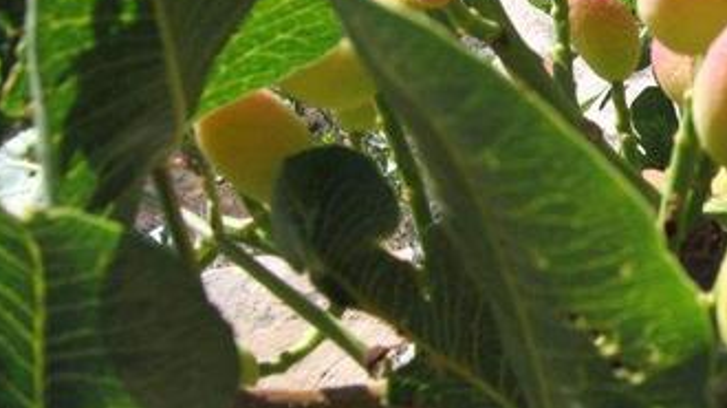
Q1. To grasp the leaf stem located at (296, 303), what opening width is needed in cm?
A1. approx. 0.3cm

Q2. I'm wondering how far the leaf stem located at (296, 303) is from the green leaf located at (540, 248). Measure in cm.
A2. approx. 7.5cm

